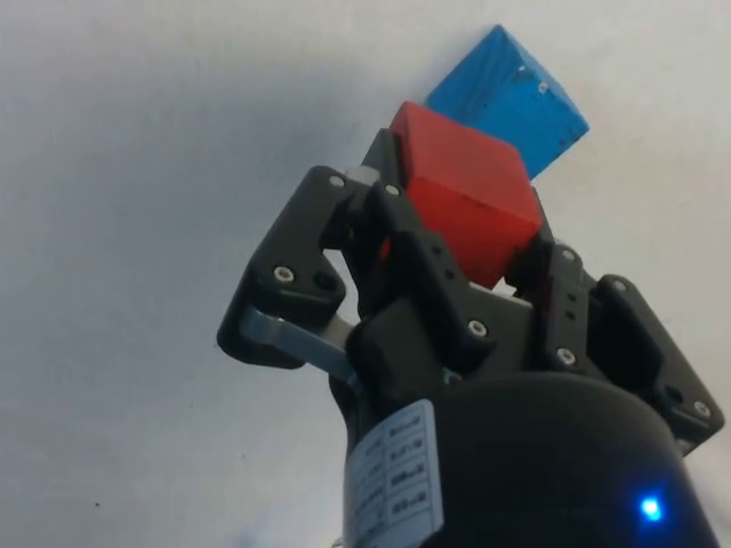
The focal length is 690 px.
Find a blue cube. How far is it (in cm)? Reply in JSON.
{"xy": [498, 91], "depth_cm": 30.8}
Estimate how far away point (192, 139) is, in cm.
36.4
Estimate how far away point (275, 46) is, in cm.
33.7
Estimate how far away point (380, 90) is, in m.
0.355
